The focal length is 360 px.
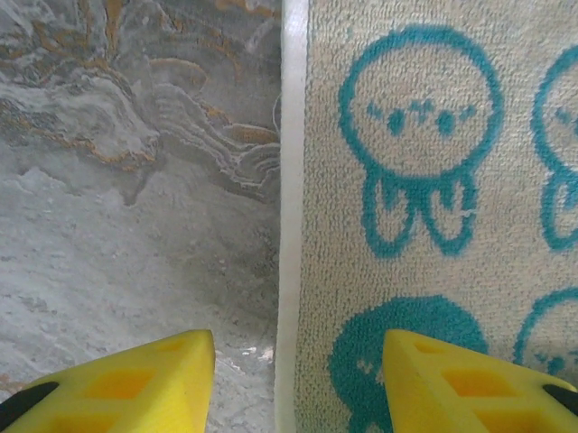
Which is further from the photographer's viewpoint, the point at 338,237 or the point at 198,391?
the point at 338,237

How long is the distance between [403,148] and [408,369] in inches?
2.50

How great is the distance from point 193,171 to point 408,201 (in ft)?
0.216

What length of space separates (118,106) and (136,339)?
2.83 inches

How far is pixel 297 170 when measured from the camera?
10.6 cm

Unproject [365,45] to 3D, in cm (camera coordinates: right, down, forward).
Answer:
(2.1, -5.1, 10.4)

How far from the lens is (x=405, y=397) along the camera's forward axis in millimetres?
76

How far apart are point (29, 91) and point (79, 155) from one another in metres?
0.022

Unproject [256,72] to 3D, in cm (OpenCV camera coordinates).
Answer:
(-1.1, -4.3, 10.5)

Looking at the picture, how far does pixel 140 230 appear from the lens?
4.25 inches

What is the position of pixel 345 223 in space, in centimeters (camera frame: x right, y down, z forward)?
(1.6, 0.2, 10.7)

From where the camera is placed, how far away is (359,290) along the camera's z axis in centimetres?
11.0

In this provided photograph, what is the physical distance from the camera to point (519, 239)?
4.45 inches

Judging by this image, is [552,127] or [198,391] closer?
[198,391]

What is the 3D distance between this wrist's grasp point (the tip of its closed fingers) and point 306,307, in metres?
0.021

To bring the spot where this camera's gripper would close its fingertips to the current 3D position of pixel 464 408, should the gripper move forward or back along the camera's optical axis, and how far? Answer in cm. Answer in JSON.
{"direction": "back", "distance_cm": 3.6}

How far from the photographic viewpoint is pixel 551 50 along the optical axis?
0.108 m

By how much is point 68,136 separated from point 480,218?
127 millimetres

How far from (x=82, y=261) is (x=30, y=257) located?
0.015m

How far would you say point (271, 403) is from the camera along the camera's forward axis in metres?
0.120

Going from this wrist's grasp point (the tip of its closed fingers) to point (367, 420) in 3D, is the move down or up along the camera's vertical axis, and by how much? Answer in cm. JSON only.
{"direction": "down", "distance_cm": 3.1}

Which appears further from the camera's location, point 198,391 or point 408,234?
point 408,234

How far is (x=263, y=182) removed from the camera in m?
0.110

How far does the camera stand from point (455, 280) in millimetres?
111

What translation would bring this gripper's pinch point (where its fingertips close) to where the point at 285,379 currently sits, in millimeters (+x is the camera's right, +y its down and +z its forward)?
(-4, 19, 25)
